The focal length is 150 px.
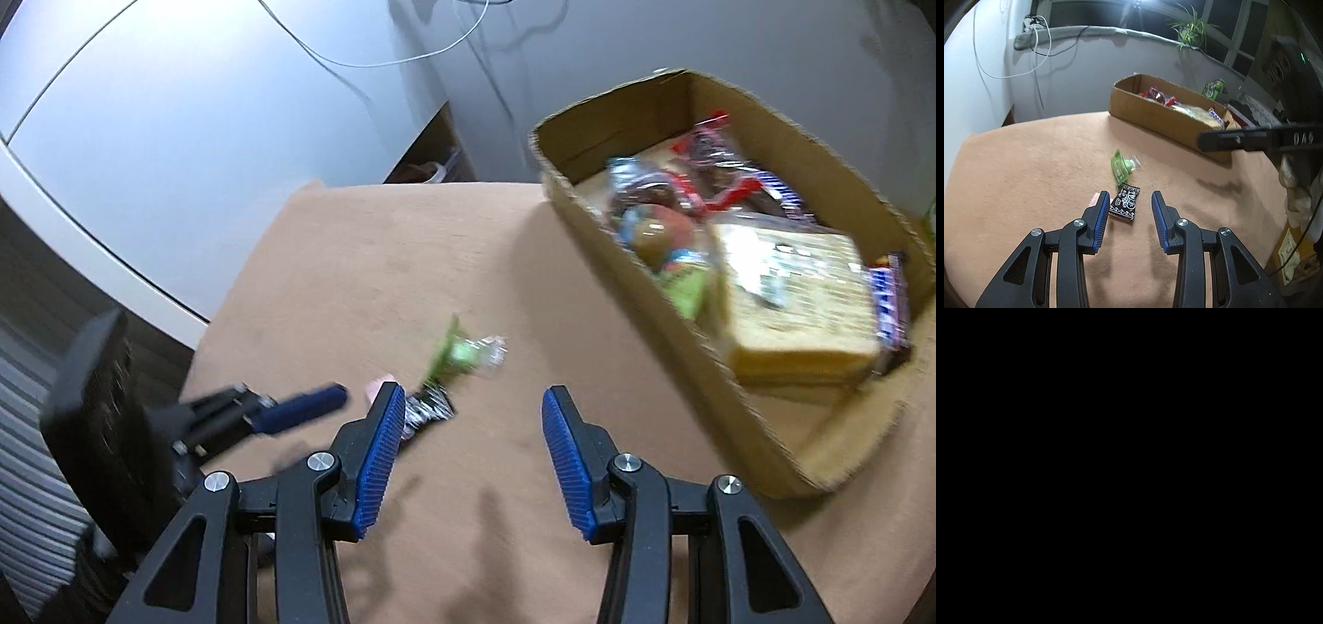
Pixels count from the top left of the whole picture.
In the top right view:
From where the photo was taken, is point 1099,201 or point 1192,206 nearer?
point 1099,201

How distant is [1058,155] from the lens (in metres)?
0.193

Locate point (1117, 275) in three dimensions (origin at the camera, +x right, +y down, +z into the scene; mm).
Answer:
(-12, 116, 108)

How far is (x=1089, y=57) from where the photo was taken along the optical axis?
0.491m

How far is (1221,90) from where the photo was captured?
740mm

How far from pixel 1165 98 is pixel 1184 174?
196 millimetres

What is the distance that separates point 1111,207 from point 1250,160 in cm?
37.3

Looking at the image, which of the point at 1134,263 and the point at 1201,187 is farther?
the point at 1201,187

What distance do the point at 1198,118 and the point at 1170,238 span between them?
0.866ft

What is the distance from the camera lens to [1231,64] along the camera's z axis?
4.635 feet

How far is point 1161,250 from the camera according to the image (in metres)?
0.134

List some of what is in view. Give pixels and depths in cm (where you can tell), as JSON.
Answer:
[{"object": "black candy", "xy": [1125, 205], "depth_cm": 15.2}, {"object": "pink wrapper", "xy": [1094, 198]}, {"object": "green candy", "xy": [1120, 167], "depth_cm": 18.4}, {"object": "cardboard box", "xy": [1157, 115], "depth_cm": 23.7}]

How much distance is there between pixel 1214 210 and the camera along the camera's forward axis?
17.9 cm

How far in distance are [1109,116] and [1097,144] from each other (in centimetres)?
8.3

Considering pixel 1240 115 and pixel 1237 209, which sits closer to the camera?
pixel 1237 209

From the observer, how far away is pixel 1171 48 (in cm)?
55.2

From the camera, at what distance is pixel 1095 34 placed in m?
0.414

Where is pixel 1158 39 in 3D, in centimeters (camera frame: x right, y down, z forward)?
(12.6, -54.8, 50.2)
